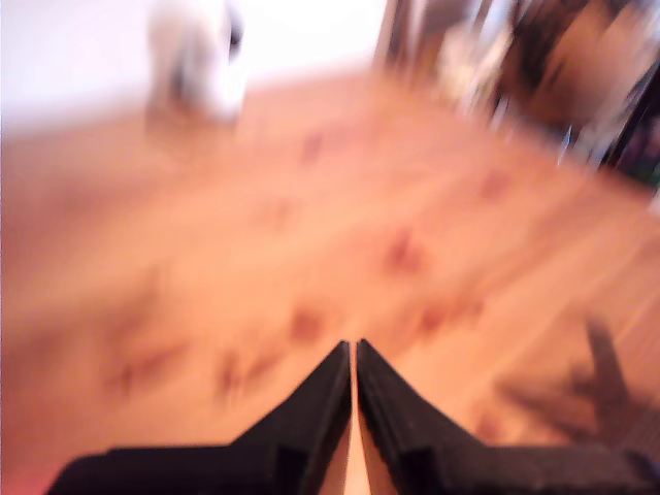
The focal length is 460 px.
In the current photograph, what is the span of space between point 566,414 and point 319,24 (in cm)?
66.4

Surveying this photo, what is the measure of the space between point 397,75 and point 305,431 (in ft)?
2.585

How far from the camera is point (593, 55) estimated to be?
29.13 inches

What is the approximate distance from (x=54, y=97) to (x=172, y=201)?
0.248 metres

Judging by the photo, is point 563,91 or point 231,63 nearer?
point 231,63

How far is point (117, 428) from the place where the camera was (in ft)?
0.945

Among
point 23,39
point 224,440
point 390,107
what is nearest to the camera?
point 224,440

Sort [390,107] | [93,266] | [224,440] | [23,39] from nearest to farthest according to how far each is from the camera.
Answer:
1. [224,440]
2. [93,266]
3. [23,39]
4. [390,107]

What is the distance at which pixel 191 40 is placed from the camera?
604mm

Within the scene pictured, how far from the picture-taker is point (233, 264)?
407mm

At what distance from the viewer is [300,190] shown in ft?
1.651

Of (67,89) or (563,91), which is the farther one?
(563,91)

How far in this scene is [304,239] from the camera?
1.453 ft

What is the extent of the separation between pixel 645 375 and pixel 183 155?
493 mm

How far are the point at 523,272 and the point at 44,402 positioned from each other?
0.400 metres

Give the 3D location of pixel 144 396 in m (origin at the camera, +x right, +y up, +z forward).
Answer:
(-0.128, -0.092, 0.306)

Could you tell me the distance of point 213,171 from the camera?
1.674ft

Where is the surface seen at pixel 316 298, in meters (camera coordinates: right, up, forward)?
(-0.021, -0.035, 0.388)

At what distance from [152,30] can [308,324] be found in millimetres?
460

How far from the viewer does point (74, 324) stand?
1.120ft

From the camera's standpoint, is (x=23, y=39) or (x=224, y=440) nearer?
(x=224, y=440)

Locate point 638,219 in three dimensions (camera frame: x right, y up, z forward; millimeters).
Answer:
(348, 44, 550)

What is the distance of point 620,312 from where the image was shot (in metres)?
0.423
